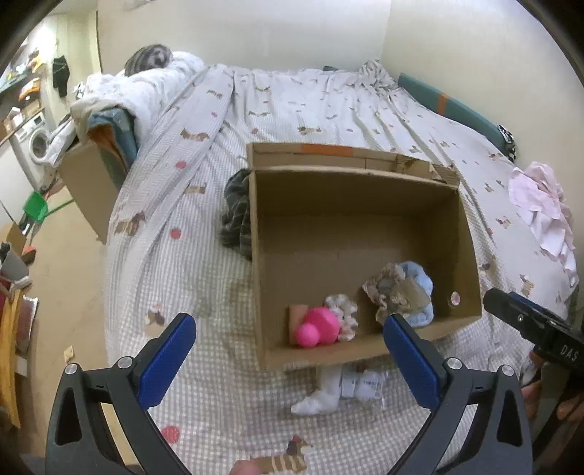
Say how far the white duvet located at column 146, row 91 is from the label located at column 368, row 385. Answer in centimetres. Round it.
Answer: 76 centimetres
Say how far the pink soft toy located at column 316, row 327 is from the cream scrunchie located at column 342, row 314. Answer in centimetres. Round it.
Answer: 5 centimetres
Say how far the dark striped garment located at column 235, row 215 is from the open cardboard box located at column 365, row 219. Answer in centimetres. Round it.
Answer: 19 centimetres
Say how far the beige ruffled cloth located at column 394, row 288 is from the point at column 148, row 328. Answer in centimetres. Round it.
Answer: 33 centimetres
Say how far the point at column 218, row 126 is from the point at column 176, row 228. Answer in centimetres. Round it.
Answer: 38 centimetres
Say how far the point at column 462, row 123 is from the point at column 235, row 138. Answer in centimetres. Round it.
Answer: 118 centimetres
